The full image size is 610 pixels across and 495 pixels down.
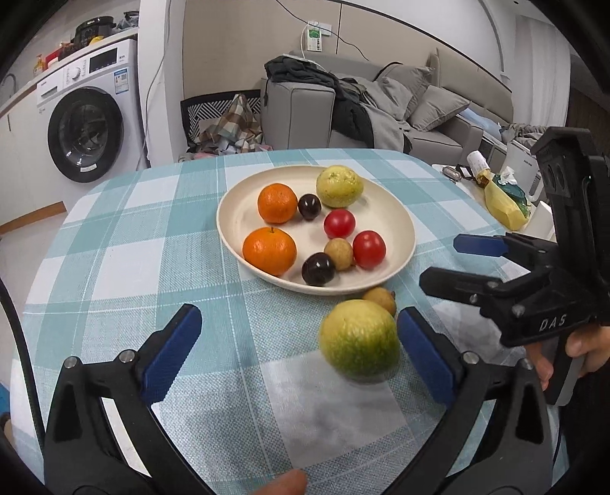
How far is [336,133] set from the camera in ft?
3.653

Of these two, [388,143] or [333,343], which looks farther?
[388,143]

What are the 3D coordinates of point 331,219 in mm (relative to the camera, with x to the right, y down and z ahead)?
(37, -23, 267)

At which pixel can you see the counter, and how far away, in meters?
[126, 267], 0.223 meters

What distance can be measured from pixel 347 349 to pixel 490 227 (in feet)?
1.333

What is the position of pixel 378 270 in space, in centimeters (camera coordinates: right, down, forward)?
(8.4, 3.3, 23.8)

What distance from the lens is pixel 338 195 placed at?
0.970ft

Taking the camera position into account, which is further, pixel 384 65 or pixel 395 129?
pixel 384 65

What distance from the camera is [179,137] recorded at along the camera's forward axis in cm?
136.2

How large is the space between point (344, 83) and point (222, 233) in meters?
1.337

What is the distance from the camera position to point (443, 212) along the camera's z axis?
358 mm

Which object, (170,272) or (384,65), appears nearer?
(170,272)

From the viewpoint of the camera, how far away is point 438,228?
0.321 metres

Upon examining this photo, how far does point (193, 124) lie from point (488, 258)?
1.952 meters

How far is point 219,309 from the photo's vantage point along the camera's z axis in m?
0.201

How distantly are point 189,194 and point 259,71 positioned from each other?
1609 millimetres

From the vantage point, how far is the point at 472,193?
2.346ft

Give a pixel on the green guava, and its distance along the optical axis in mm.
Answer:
(359, 340), 137 mm

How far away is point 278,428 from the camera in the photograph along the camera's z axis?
129mm
